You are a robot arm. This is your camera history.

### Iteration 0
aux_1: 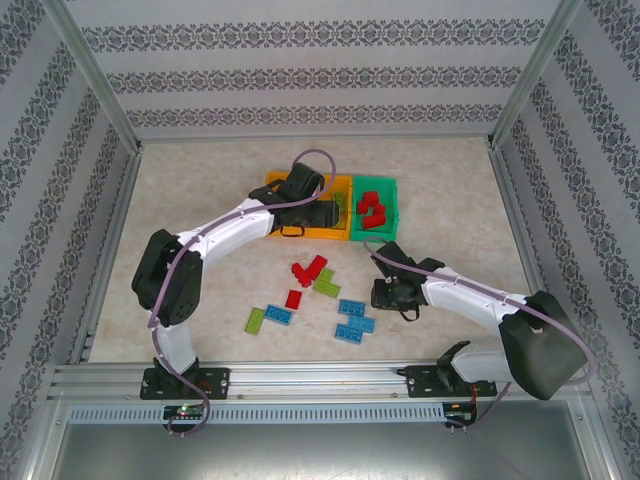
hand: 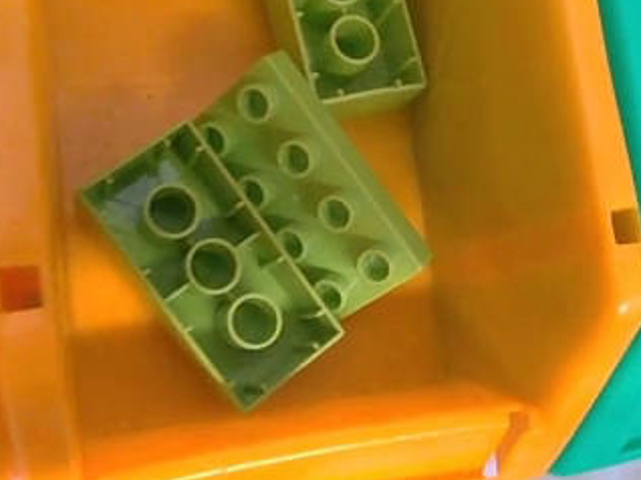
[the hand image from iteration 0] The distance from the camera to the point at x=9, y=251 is 0.124 metres.
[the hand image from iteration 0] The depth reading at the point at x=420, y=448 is 0.178 metres.

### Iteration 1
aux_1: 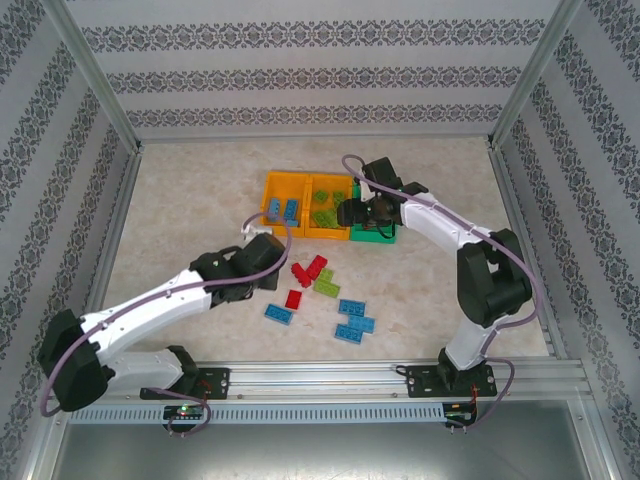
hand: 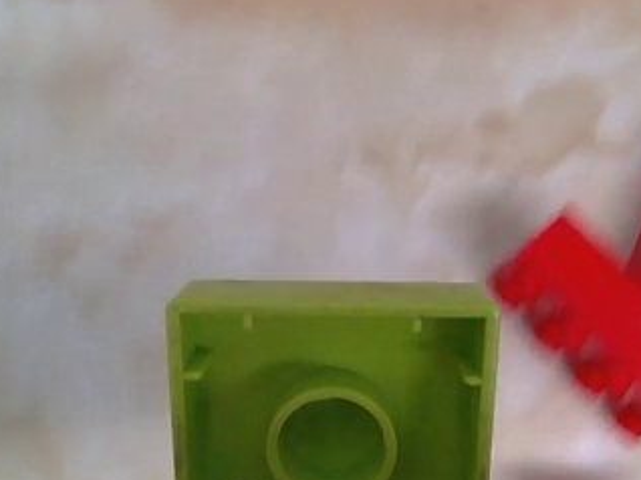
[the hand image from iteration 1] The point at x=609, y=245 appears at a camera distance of 0.231 metres.
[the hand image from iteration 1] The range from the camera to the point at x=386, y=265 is 0.229 metres.
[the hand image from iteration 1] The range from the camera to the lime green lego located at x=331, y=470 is 0.081 metres.
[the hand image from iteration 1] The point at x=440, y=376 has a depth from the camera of 0.081 metres.
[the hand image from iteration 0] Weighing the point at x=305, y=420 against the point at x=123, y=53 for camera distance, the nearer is the point at x=305, y=420.
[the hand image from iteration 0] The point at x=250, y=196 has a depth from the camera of 0.198 metres.
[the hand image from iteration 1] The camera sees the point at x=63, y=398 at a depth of 0.220 metres.
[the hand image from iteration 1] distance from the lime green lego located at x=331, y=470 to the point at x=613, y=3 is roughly 0.211 metres
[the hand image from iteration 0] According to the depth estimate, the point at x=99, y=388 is 0.194 metres from the camera.
